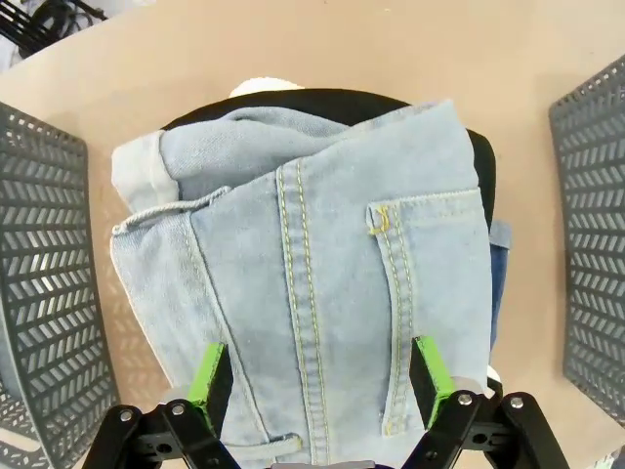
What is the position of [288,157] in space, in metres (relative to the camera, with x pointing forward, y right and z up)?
(0.150, -0.010, 0.034)

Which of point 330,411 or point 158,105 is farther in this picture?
point 158,105

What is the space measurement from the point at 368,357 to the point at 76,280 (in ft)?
0.818

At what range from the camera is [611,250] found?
201 millimetres

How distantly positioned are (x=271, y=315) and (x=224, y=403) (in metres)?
0.044

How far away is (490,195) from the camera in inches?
8.16

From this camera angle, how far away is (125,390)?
29.0 cm

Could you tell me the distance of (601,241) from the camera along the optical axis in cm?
21.5

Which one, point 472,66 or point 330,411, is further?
point 472,66

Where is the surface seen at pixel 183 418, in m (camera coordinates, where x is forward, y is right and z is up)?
(0.088, -0.037, -0.053)

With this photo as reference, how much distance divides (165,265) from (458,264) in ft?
0.430

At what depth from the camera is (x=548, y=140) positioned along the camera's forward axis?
26.7cm

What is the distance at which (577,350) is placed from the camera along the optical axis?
0.819 feet

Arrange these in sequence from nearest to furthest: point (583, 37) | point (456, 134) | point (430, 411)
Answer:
1. point (430, 411)
2. point (456, 134)
3. point (583, 37)

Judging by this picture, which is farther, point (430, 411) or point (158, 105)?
point (158, 105)

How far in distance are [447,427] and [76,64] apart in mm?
415

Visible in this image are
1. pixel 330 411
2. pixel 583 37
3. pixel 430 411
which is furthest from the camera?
pixel 583 37

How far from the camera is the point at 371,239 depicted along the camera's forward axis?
0.142m

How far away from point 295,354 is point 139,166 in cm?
11.2

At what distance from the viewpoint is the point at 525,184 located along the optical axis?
10.61 inches

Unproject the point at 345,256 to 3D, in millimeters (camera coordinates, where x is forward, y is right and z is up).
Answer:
(143, 14, -8)

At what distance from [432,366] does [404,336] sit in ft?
0.130

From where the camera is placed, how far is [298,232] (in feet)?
0.469
